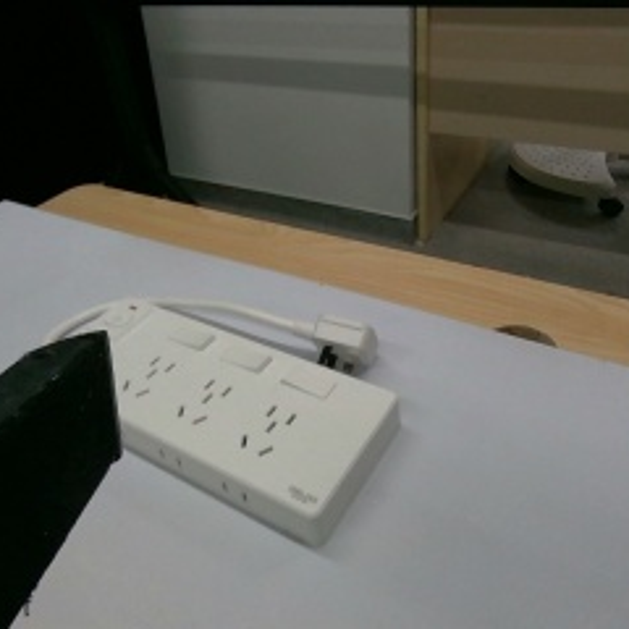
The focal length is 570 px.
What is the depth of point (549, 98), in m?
1.290
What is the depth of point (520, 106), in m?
1.329
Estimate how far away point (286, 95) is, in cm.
157.8
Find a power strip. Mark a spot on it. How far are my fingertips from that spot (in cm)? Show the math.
Where the fingertips would meet: at (371, 347), depth ≈ 11.2 cm
Power strip: at (260, 425), depth ≈ 29.5 cm
Forward = object depth - fingertip depth = 29.5 - 11.2 = 18.3 cm
Right of the fingertips ≈ -4.3 cm
Down from the fingertips ≈ 5.1 cm
Total distance = √(forward² + right² + down²) = √(18.3² + (-4.3)² + 5.1²) = 19.5 cm
